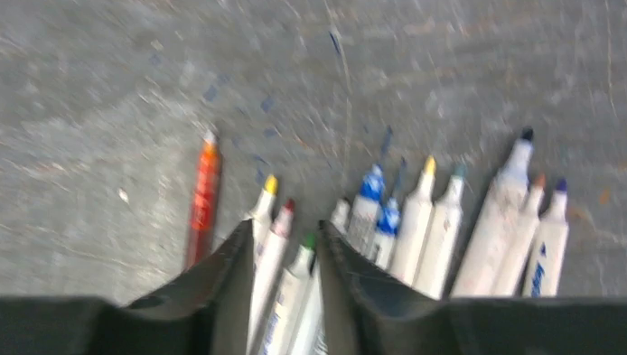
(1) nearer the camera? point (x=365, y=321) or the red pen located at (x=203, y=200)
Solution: Point (x=365, y=321).
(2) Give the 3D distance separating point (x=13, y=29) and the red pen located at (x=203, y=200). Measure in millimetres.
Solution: 128 millimetres.
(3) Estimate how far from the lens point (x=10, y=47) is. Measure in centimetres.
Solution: 18.3 centimetres.
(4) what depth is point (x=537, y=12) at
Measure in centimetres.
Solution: 18.7 centimetres.
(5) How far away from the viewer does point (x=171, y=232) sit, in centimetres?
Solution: 18.6 centimetres.
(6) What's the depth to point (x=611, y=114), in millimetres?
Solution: 188 millimetres.
